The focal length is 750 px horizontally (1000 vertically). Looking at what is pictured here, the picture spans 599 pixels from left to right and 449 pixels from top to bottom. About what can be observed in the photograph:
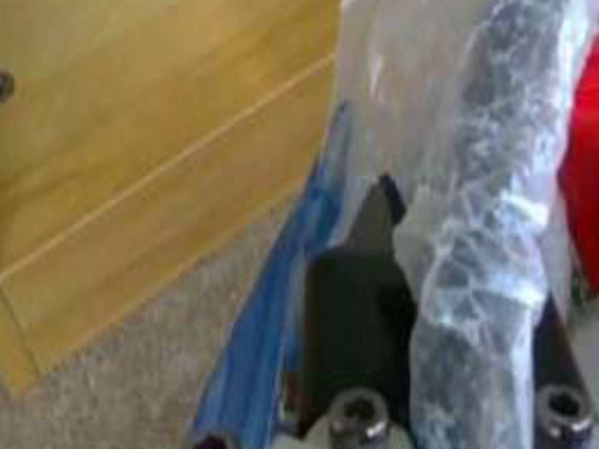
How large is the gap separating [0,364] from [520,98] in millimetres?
321

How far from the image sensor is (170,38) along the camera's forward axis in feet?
1.24

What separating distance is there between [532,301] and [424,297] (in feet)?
0.05

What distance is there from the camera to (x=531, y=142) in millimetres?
109

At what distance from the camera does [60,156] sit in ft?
1.14

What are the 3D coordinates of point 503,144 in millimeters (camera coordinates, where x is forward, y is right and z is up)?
(110, 30, 9)

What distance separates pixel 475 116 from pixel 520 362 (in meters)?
0.03

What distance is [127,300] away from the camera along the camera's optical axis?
409 millimetres

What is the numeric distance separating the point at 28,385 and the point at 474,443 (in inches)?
13.53

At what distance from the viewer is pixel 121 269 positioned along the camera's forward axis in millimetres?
387

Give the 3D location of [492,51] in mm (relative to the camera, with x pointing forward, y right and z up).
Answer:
(111, 29, 20)

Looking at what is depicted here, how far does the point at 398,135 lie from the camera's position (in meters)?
0.14

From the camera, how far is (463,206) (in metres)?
0.11

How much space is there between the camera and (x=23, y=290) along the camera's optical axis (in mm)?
344

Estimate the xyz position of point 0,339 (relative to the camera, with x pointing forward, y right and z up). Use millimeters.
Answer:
(358, -140, -41)

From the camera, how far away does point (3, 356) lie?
366 millimetres

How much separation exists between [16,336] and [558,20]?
1.030ft
